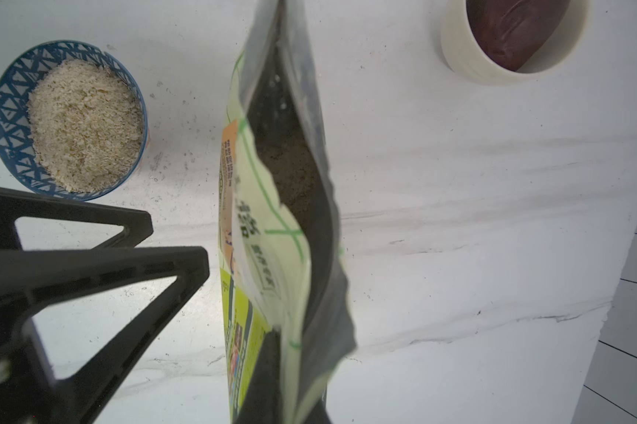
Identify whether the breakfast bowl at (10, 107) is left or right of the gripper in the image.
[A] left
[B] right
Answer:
[A] left
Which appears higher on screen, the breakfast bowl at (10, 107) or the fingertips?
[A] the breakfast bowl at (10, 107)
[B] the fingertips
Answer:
[A] the breakfast bowl at (10, 107)
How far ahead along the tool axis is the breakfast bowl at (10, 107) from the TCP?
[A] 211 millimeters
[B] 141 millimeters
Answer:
[B] 141 millimeters
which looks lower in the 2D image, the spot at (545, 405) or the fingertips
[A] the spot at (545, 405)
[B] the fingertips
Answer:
[A] the spot at (545, 405)
